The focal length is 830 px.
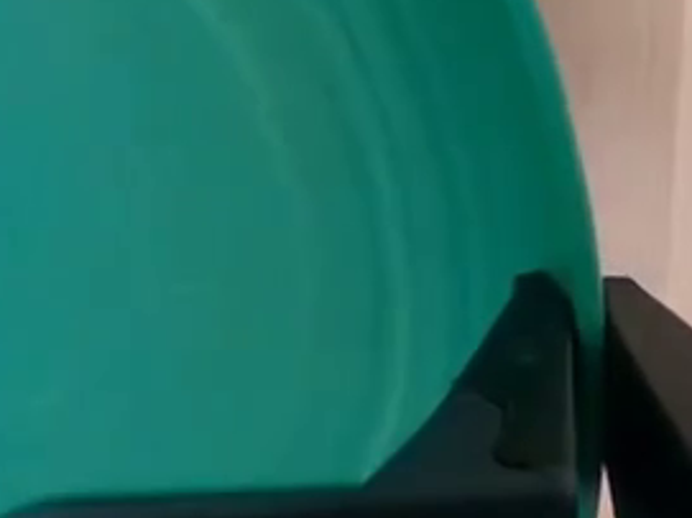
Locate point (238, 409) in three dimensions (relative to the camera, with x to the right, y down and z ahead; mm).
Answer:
(-19, 27, 162)

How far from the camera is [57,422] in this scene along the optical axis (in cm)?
17.5

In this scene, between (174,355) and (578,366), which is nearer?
(578,366)

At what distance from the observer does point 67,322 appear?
0.168 meters

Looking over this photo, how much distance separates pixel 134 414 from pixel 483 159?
87 mm

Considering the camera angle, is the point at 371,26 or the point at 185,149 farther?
the point at 185,149

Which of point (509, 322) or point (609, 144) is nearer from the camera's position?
point (509, 322)

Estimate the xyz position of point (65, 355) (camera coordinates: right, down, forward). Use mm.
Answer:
(-52, 18, 170)

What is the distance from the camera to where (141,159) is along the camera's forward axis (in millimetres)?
152

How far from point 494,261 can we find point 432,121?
0.024 m

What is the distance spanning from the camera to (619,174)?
0.166 m

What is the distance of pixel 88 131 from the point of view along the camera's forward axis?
0.153 meters

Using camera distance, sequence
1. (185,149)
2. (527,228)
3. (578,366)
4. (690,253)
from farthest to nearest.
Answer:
(690,253)
(185,149)
(527,228)
(578,366)

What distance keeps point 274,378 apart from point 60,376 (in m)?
0.043

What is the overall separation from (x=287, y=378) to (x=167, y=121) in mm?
50

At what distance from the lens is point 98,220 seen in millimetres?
158

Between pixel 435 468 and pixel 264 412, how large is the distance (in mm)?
100

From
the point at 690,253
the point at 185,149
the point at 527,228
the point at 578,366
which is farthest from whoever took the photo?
the point at 690,253

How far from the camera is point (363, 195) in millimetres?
140

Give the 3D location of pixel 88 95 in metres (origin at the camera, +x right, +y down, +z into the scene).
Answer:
(-0.043, -0.028, 0.151)

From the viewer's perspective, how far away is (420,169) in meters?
0.132

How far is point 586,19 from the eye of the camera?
0.509 feet
